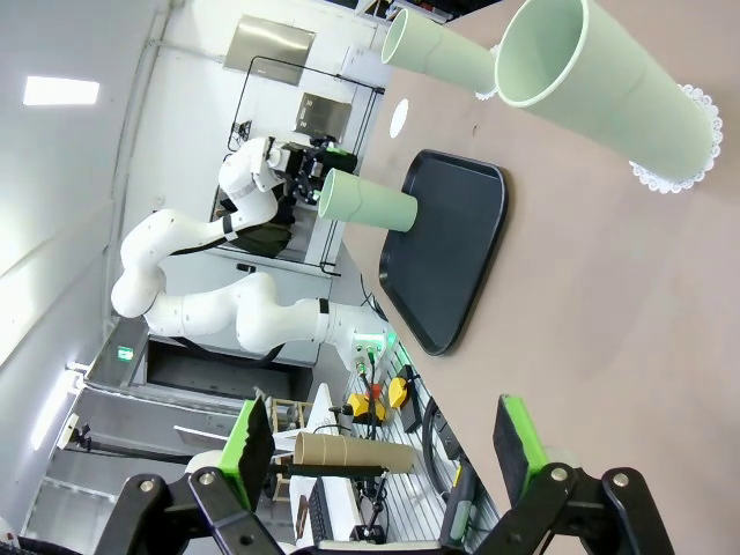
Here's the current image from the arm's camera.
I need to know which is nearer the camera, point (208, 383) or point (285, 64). Point (285, 64).
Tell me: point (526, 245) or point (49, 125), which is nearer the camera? Point (526, 245).
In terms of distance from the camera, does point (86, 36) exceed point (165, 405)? No.
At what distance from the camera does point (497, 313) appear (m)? About 0.46m.
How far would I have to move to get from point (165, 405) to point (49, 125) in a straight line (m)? About 2.60m.
